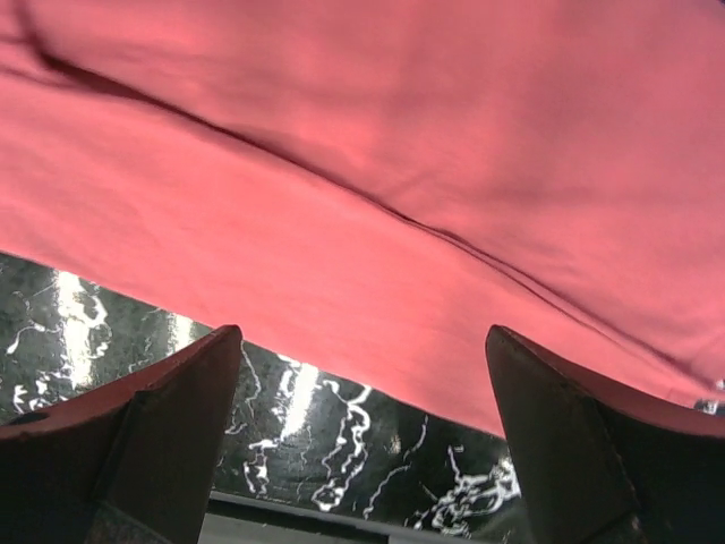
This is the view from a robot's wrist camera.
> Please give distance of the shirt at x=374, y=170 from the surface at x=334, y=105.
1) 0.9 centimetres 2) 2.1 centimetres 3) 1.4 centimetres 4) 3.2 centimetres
4
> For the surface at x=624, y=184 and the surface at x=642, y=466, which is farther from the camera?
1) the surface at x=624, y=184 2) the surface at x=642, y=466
1
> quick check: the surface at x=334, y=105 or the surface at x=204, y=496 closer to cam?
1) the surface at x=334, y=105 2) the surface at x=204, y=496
2
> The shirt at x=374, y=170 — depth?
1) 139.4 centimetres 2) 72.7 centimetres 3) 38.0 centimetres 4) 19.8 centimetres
4
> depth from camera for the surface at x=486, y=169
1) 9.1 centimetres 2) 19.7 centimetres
2
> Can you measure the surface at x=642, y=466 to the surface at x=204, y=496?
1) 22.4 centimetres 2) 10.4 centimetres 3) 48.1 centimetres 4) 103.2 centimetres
2
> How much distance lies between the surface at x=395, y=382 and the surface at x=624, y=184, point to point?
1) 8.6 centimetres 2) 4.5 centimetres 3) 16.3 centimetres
3
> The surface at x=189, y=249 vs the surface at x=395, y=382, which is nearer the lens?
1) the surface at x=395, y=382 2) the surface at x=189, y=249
2
